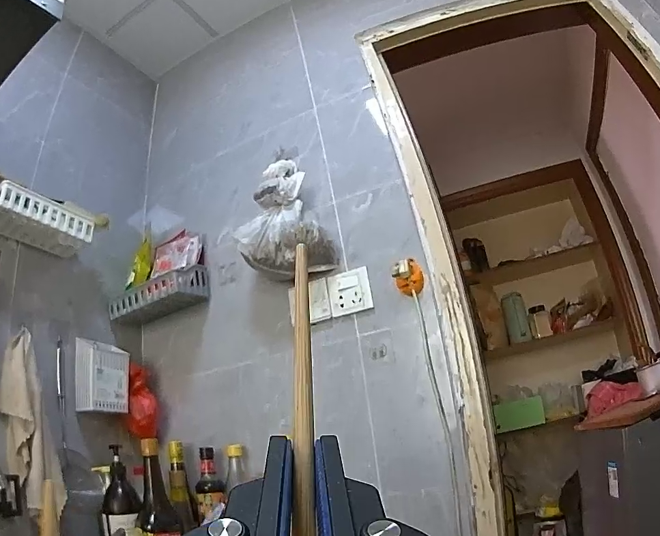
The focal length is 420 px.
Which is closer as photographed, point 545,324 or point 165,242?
point 165,242

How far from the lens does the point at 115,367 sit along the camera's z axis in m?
0.819

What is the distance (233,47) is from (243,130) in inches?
17.38

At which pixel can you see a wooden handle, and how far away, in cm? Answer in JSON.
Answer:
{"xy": [300, 395], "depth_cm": 13.8}

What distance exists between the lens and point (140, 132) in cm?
126.6

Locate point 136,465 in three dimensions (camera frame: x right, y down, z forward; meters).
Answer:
(-0.427, 0.426, 0.780)

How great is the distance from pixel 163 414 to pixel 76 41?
4.031 ft

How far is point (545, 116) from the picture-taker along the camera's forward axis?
1921mm

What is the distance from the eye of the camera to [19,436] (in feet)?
1.855

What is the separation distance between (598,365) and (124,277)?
1.991 m

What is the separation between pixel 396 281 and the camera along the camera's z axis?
776mm

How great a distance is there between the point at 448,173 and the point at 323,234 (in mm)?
1559

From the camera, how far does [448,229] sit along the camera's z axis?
33.60 inches

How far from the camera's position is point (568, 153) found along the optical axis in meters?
1.920

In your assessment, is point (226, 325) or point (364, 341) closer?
point (364, 341)

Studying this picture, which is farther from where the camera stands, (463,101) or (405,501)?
(463,101)

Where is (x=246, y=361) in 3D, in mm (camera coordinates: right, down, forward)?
(-177, 197, 859)

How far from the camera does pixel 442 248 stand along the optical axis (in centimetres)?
77.9
